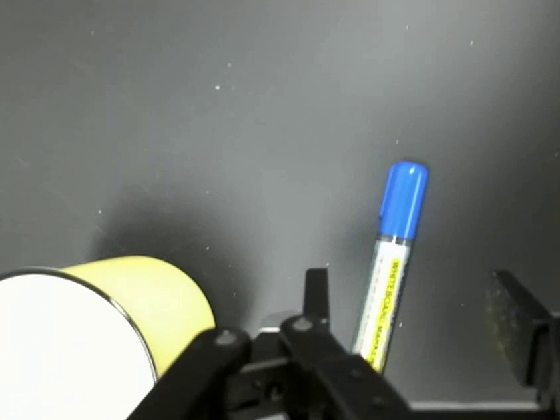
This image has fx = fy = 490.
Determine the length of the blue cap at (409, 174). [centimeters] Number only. 3.7
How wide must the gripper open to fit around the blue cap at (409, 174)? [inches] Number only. 0.7
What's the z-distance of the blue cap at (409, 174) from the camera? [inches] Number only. 9.4
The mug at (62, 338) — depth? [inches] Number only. 7.3
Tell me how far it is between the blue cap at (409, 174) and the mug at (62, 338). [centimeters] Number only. 16.6
